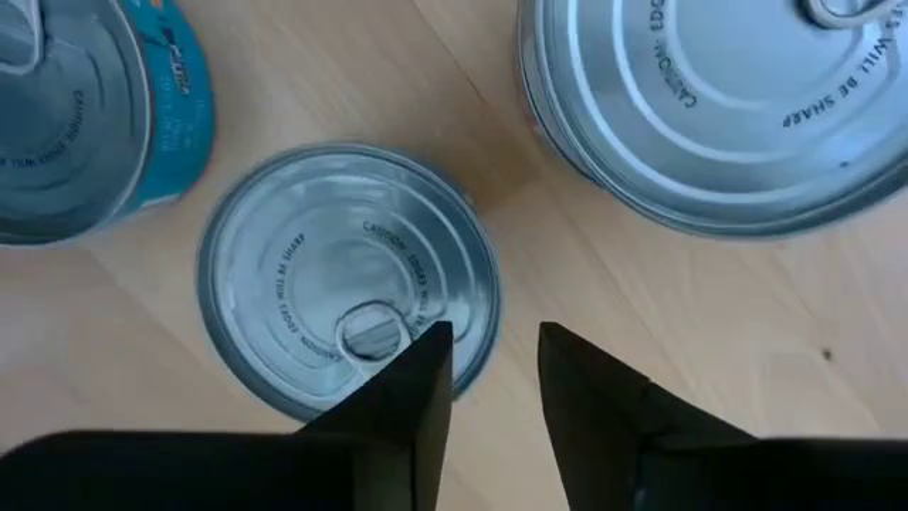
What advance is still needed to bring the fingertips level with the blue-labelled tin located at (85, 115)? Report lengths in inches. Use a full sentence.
To be level with the blue-labelled tin located at (85, 115), the gripper must still advance 1.2 inches.

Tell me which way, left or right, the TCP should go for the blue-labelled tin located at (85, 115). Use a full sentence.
With respect to the fingers, the blue-labelled tin located at (85, 115) is located on the left.

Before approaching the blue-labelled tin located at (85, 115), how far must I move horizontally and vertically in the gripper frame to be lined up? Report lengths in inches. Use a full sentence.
To line the gripper up with the blue-labelled tin located at (85, 115) in its own frame, it should move 4.3 inches left and 2.0 inches up.

